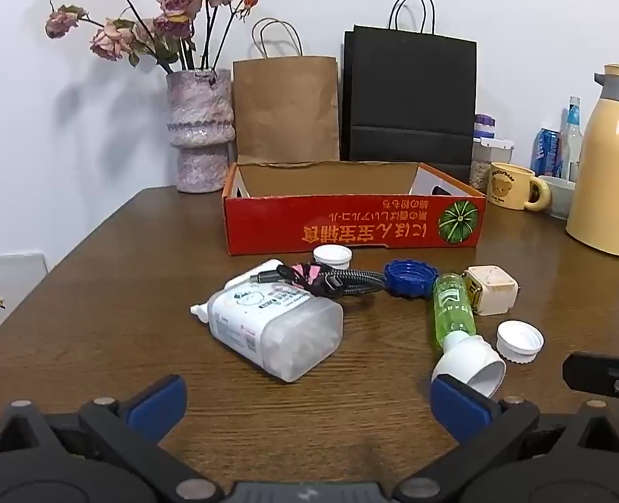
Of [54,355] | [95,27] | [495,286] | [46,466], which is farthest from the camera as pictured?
[95,27]

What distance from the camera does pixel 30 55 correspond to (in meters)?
0.644

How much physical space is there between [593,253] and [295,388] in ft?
1.729

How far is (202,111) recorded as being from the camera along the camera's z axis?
0.637 m

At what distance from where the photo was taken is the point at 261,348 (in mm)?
239

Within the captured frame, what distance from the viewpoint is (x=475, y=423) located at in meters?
0.095

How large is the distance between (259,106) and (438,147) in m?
0.354

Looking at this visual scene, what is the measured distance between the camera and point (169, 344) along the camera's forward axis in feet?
0.926

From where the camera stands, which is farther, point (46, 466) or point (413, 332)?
point (413, 332)

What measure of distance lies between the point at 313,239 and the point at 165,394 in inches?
13.29

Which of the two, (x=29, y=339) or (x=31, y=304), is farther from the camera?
(x=31, y=304)

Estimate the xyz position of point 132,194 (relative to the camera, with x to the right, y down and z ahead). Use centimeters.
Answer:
(-40.4, -13.7, 80.6)

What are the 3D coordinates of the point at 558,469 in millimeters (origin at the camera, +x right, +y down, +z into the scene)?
(47, 39, 51)

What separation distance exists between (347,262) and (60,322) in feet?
0.981

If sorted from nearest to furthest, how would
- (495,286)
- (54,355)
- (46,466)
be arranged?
(46,466) → (54,355) → (495,286)

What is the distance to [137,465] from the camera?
0.060 metres

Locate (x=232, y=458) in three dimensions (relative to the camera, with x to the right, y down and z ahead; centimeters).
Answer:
(-4.3, 11.4, 18.7)

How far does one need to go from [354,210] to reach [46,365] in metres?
0.349

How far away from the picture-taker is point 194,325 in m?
0.308

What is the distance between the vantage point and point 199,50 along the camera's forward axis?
692 mm

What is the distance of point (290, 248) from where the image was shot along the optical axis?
17.44 inches

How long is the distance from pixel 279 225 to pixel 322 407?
241 mm

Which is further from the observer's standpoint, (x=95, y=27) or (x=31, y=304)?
(x=95, y=27)
